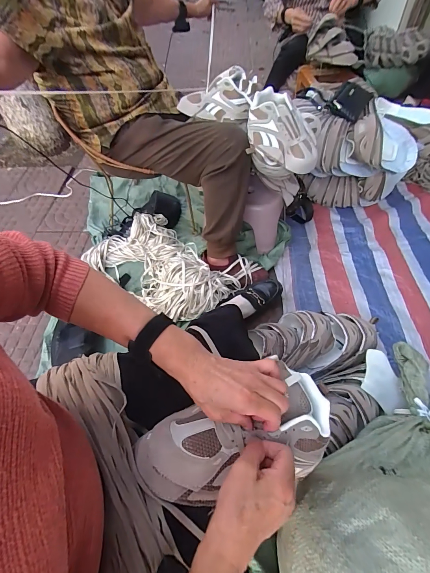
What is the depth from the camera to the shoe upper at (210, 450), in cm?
37.1
